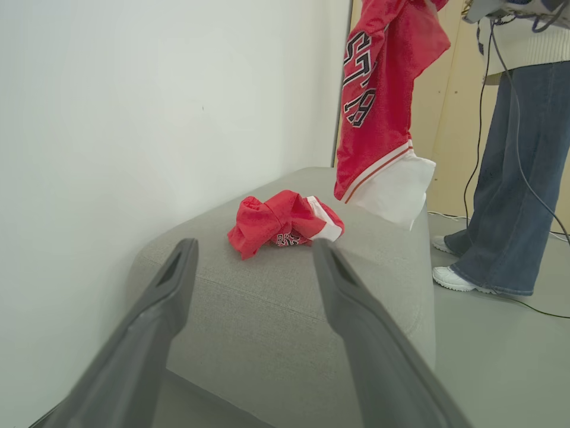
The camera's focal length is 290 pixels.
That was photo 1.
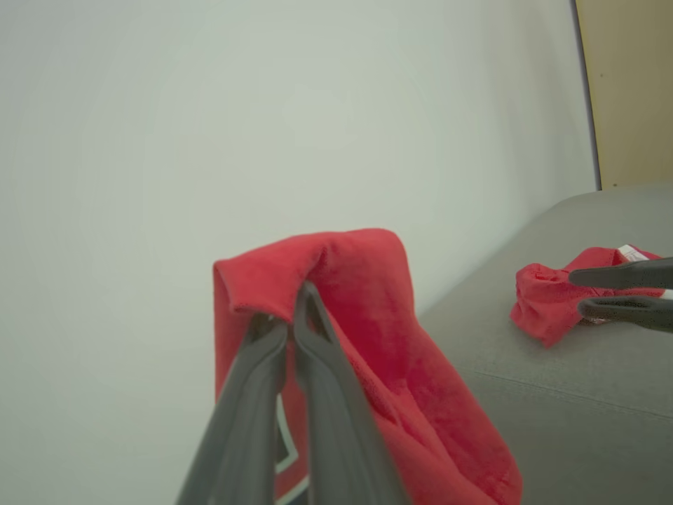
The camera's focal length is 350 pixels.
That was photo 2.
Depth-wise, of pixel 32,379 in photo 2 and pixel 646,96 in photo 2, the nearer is pixel 32,379 in photo 2.
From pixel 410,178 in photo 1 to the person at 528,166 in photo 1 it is 31.2 inches.
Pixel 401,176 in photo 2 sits 28.1 inches from the camera.
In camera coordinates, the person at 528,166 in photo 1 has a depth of 34.9 inches.
